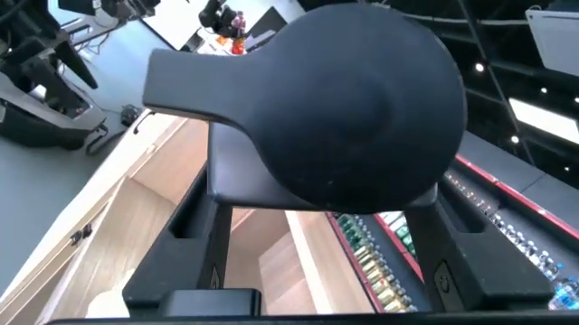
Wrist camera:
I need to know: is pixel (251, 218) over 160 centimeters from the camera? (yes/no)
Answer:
No.
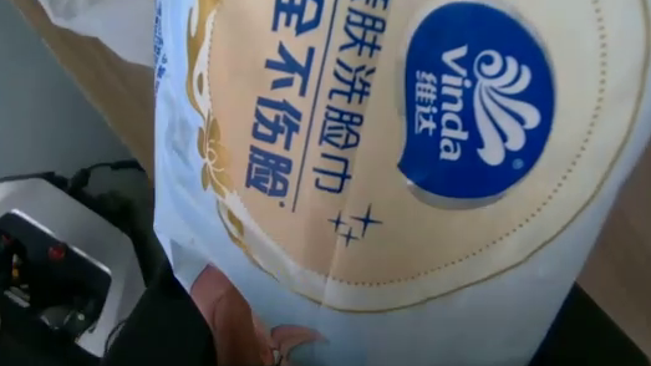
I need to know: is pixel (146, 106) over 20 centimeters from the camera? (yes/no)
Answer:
Yes.
